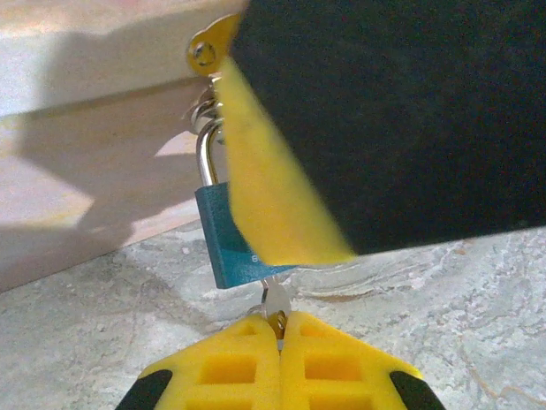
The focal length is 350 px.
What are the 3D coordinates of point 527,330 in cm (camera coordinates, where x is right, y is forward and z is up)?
(9.4, 12.6, -4.7)

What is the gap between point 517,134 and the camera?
3.2 centimetres

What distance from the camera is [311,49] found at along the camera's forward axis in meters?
0.044

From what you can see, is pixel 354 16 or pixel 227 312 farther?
pixel 227 312

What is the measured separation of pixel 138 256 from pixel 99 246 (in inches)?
0.56

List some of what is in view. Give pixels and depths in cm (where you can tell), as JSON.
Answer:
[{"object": "padlock", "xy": [221, 233], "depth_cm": 7.6}, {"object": "key", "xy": [276, 302]}, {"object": "bench", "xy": [448, 329], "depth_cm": 12.4}]

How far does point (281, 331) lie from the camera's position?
0.080 m

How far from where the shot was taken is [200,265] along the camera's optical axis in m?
0.129

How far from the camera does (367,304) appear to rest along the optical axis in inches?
4.98

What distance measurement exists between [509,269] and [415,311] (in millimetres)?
47

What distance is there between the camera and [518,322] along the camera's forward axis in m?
0.128

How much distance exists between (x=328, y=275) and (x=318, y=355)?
0.203ft

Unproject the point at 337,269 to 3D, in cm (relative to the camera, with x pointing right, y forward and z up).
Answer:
(2.5, 13.3, -2.5)

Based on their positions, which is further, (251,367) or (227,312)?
(227,312)

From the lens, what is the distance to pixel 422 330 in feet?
0.404

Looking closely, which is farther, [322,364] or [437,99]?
[322,364]

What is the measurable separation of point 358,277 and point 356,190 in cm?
9.7

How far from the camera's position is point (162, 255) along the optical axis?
12.9 centimetres
